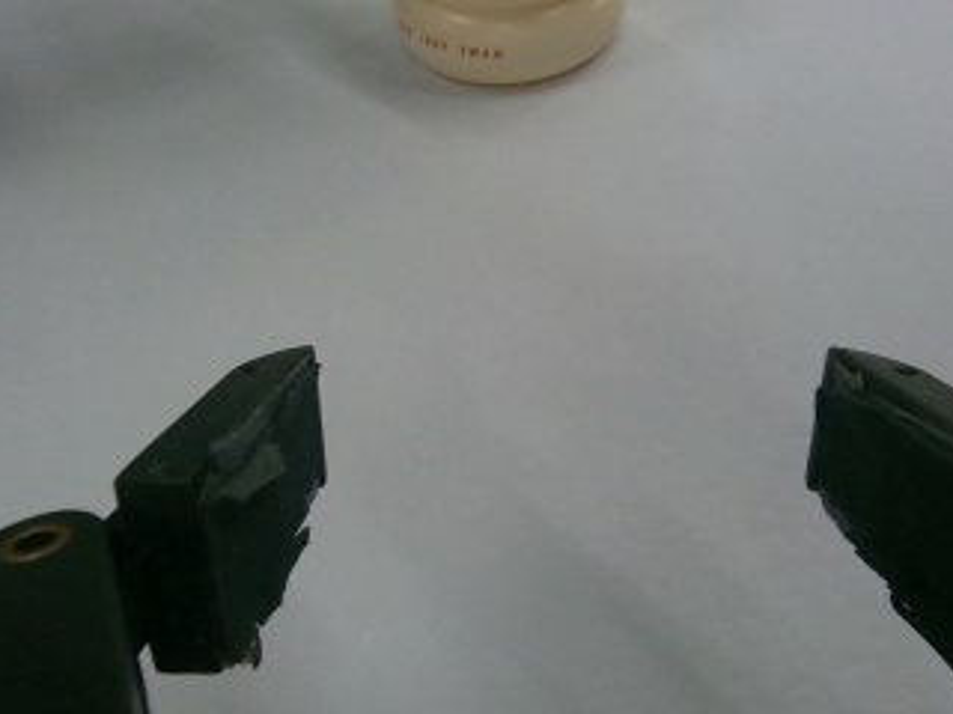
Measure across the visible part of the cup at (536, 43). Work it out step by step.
Real size ≈ 8.6 cm
Endpoints: (406, 43), (612, 43)
Apparent size = 612 − 406 = 206 px
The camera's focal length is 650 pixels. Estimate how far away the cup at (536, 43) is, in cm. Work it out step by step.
Depth = focal length × real size ÷ apparent size = 650 × 8.6 ÷ 206 = 27.1 cm
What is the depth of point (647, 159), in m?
0.242
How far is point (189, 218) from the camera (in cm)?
24.2
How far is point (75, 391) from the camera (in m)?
0.201
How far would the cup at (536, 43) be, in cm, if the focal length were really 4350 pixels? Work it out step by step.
Depth = focal length × real size ÷ apparent size = 4350 × 8.6 ÷ 206 = 181.6 cm
